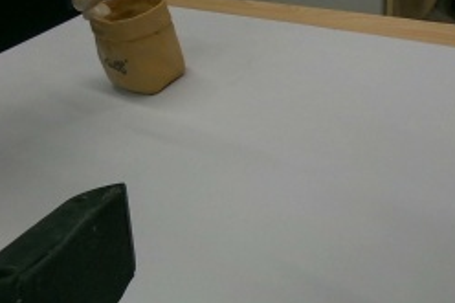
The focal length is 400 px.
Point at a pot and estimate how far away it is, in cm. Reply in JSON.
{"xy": [138, 43], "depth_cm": 36.2}
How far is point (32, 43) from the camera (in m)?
0.554
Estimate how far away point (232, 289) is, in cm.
22.0
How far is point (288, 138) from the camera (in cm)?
31.2
